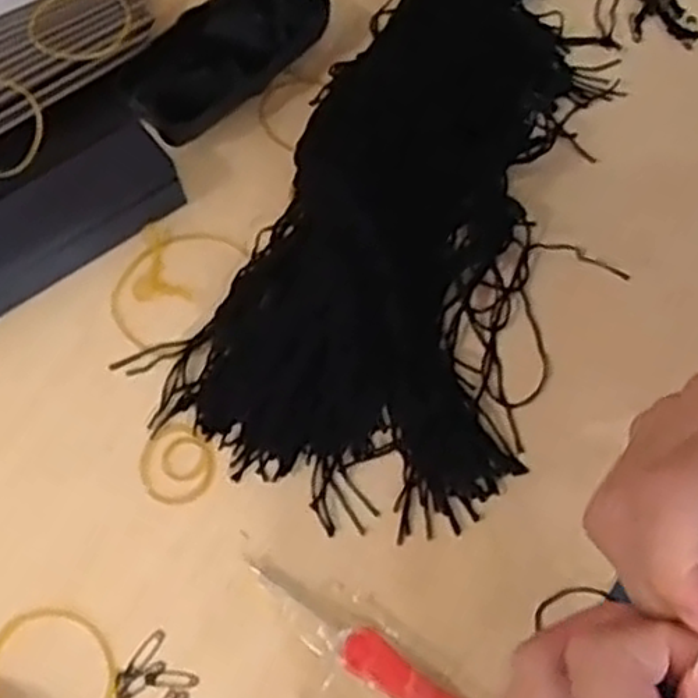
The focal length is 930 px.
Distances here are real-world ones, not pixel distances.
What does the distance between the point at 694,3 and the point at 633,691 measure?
0.369m

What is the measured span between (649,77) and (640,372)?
0.529ft

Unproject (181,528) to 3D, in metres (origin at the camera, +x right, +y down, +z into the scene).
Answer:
(-0.065, 0.069, 0.366)

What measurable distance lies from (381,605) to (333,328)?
111mm

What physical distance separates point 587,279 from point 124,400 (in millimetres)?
206

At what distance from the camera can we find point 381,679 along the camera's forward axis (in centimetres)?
33.9

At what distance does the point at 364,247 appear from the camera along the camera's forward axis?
40.2 centimetres

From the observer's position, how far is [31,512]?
1.206ft

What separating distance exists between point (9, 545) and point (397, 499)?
0.495 feet

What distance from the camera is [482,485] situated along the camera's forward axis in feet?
1.212

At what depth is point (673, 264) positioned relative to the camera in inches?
16.26

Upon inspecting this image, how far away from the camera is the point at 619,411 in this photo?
1.269 ft

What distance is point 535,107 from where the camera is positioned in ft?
1.471

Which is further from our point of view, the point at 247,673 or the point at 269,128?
the point at 269,128

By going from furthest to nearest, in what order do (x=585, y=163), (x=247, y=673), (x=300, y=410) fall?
1. (x=585, y=163)
2. (x=300, y=410)
3. (x=247, y=673)

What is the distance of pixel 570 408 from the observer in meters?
0.386

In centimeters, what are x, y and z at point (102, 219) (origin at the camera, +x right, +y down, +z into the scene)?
(-11.0, -5.8, 40.9)

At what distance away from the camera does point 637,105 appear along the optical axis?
0.448m

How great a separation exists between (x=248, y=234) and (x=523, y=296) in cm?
12.7

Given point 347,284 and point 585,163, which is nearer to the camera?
point 347,284

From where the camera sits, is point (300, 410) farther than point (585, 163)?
No

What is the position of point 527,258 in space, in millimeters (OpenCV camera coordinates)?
(78, -40, 406)

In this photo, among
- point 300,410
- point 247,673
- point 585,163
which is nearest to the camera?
point 247,673
